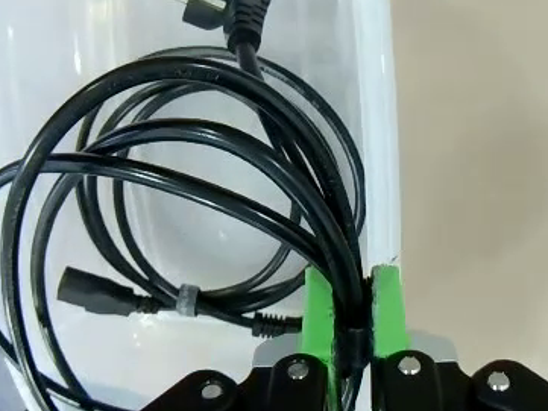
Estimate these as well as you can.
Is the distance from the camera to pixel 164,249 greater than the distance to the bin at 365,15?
yes

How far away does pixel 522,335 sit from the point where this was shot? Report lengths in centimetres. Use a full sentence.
The depth of pixel 522,335 is 33.0cm.

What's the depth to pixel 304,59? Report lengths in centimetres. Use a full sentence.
Pixel 304,59 appears at a camera distance of 29.5cm.

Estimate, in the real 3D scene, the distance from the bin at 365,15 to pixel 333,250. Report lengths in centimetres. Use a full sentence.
The distance of the bin at 365,15 from pixel 333,250 is about 9.2cm.

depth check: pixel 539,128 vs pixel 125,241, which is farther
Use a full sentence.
Between pixel 539,128 and pixel 125,241, the greater distance from the camera belongs to pixel 125,241.

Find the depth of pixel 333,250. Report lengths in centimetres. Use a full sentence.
By my estimate, pixel 333,250 is 14.1cm from the camera.

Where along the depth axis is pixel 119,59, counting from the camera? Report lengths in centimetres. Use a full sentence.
Pixel 119,59 sits 31.5cm from the camera.

